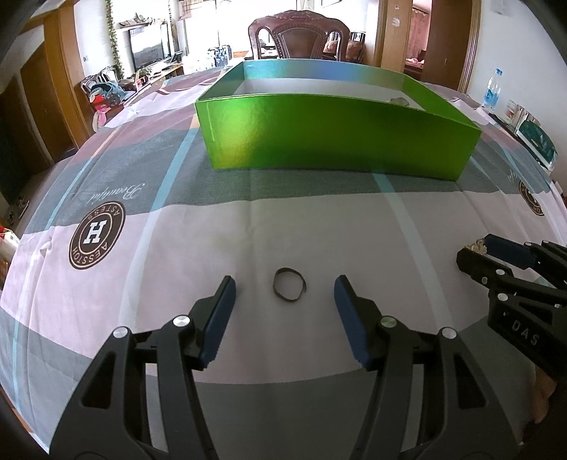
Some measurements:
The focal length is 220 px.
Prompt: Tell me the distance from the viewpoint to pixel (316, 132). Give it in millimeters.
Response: 164 millimeters.

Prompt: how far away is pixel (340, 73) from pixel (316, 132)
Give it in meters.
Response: 0.207 meters.

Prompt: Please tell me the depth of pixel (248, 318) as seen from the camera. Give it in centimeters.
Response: 11.4 centimeters.

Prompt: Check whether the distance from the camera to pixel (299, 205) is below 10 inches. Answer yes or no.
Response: Yes.

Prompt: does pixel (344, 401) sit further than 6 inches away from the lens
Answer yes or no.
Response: No.

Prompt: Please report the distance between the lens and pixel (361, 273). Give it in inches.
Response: 5.2 inches.

